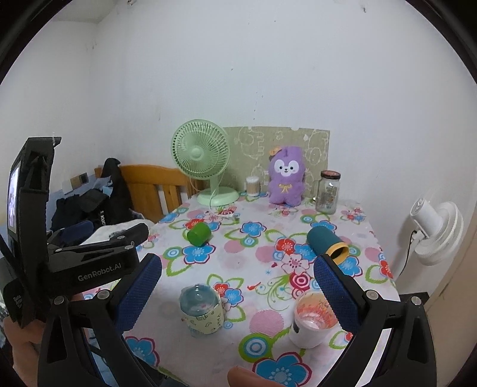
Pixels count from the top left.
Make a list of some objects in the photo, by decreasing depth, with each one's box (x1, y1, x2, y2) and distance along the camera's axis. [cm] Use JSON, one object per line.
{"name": "wooden chair", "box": [95, 165, 194, 223], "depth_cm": 97.4}
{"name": "cotton swab container", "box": [246, 176, 260, 197], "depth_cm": 75.2}
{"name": "purple plush toy", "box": [268, 146, 305, 207], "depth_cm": 65.1}
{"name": "green electric fan", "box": [171, 120, 239, 206], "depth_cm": 58.0}
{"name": "glass jar", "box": [312, 170, 341, 215], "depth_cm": 56.9}
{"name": "green cup", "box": [187, 222, 211, 247], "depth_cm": 46.4}
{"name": "green cup", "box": [307, 226, 349, 265], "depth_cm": 39.1}
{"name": "white cup", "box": [289, 292, 338, 349], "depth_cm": 23.9}
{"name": "glass jar", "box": [179, 284, 224, 337], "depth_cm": 23.0}

